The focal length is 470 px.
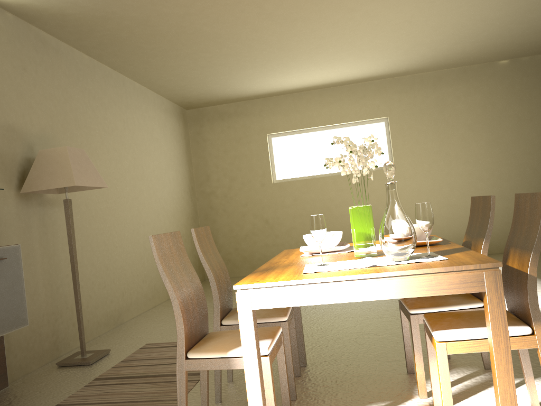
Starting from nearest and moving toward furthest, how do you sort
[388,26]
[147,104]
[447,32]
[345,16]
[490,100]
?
[345,16], [388,26], [447,32], [147,104], [490,100]

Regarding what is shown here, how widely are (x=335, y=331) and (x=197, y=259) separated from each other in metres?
4.30

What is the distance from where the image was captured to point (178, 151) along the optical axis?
7.58 m

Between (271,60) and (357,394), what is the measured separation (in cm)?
452

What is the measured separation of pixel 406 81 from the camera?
24.8ft

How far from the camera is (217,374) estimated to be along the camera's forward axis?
8.87 ft

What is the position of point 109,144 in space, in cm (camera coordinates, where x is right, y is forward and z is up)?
(-186, 540, 68)

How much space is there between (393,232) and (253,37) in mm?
3842

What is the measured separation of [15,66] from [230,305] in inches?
111

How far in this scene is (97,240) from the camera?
4.93 m

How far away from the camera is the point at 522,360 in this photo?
2213mm

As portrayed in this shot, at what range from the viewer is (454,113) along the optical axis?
24.4 ft

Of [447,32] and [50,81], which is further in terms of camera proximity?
[447,32]

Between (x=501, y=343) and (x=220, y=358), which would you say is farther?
(x=220, y=358)

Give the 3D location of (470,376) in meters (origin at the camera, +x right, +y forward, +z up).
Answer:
(1.15, 2.68, -0.99)

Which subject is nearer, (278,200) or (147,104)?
(147,104)

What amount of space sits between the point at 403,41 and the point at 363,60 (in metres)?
0.72

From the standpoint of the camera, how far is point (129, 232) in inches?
222

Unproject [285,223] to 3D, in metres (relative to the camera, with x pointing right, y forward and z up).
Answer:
(0.25, 7.92, -0.35)

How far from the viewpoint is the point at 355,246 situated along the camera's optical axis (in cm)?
230

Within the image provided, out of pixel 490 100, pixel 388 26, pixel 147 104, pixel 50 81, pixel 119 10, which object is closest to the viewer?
pixel 119 10

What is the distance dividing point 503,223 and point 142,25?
597cm

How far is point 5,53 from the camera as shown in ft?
12.7
